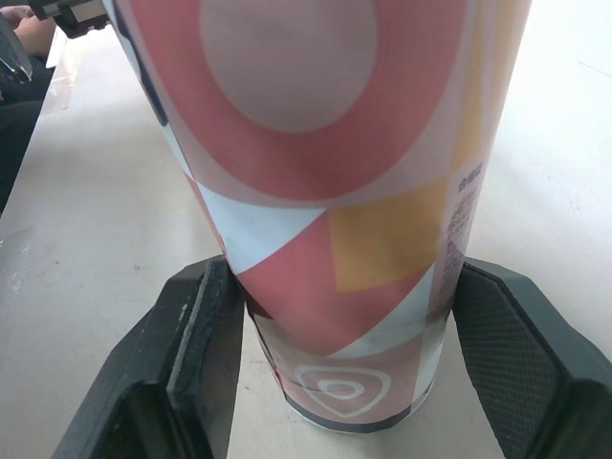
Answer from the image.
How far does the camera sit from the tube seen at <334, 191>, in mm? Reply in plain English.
Relative to the camera, the tube seen at <334, 191> sits at a depth of 54 mm.
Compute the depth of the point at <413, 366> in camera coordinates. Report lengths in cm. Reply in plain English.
The point at <413, 366> lies at roughly 8.6 cm from the camera.
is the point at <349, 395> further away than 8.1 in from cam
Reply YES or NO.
NO
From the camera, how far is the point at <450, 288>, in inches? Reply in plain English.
The range from the camera to the point at <450, 288> is 3.0 in.
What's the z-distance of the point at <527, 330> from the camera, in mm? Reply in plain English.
Along the camera's viewing axis, the point at <527, 330> is 62 mm out.
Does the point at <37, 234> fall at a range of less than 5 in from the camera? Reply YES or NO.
NO
